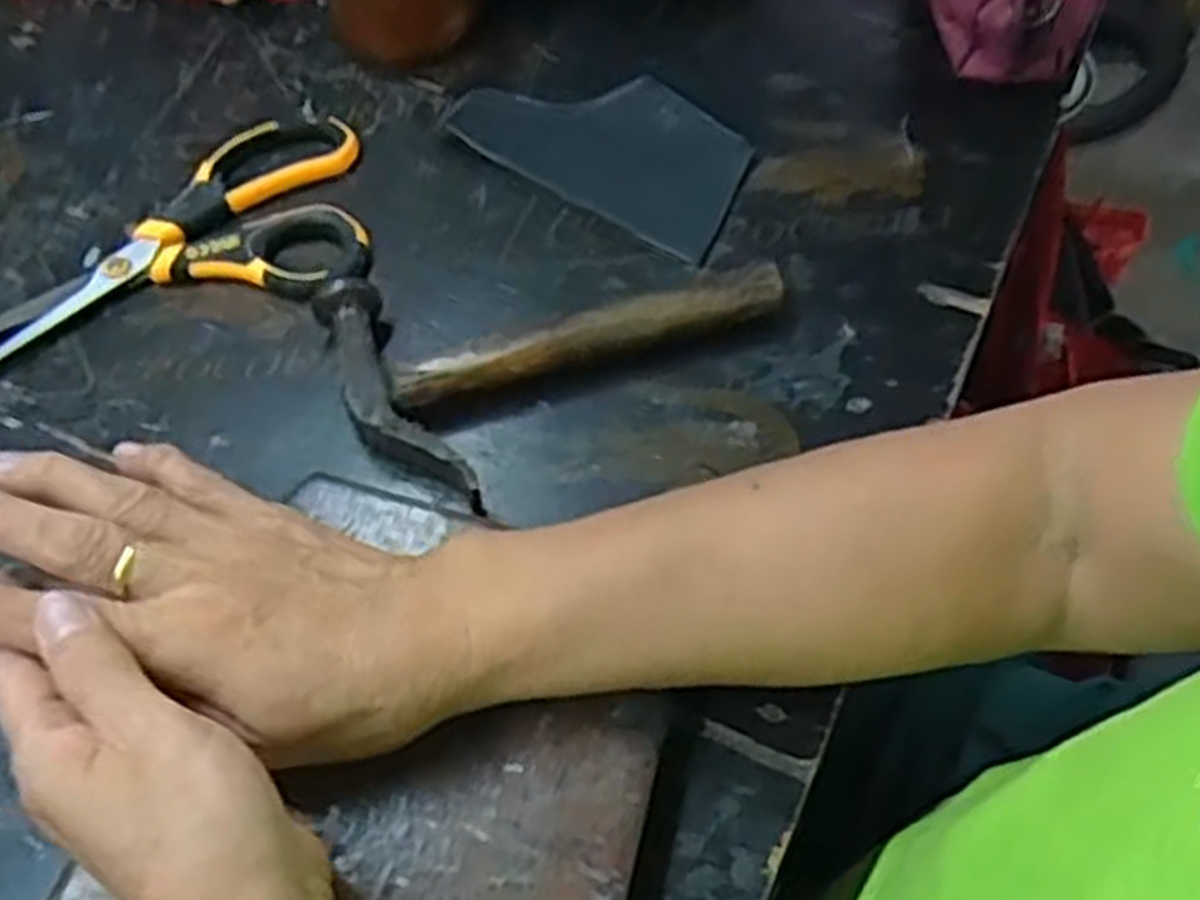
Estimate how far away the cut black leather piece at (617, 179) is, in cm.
54.0
